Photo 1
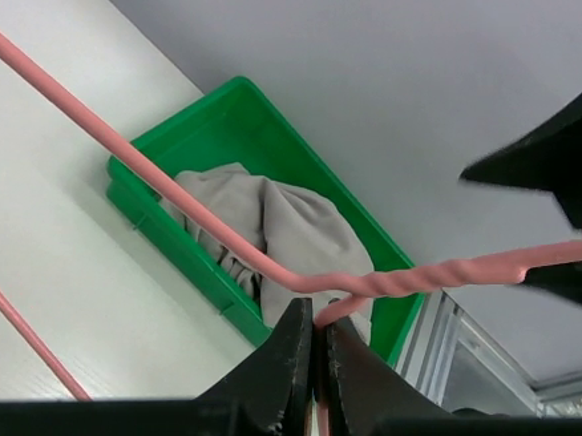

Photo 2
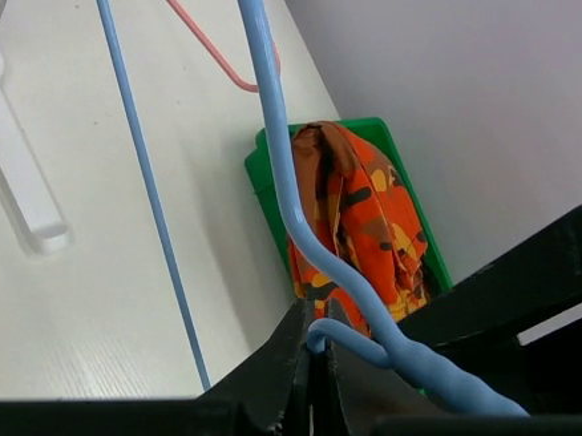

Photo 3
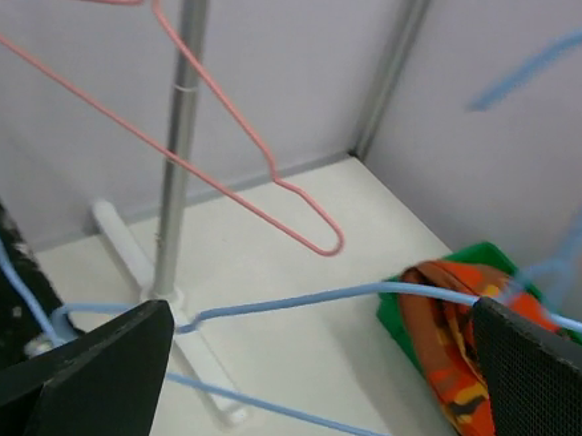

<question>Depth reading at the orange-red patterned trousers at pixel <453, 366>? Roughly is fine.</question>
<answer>Roughly 23in</answer>
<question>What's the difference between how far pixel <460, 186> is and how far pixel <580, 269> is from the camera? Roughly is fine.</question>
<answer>Roughly 5in</answer>
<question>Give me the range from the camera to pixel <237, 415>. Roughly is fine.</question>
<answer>Roughly 23in</answer>
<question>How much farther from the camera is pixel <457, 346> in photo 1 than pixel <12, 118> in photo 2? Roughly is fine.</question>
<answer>12in</answer>
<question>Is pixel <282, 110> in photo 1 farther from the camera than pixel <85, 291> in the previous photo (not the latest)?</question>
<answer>Yes</answer>
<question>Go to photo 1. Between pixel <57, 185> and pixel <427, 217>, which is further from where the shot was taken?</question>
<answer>Pixel <427, 217></answer>
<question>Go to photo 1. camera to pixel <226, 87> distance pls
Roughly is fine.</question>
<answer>Roughly 25in</answer>
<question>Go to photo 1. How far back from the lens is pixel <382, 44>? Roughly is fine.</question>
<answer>Roughly 24in</answer>
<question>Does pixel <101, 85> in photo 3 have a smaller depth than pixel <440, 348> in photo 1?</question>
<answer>Yes</answer>
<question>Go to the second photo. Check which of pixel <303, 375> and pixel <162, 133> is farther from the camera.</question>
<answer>Pixel <162, 133></answer>
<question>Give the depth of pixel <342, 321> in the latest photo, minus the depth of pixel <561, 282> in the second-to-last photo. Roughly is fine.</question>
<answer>23in</answer>
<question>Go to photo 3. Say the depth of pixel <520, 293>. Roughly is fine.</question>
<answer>Roughly 27in</answer>
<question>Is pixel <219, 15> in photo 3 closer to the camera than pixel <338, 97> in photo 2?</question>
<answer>Yes</answer>
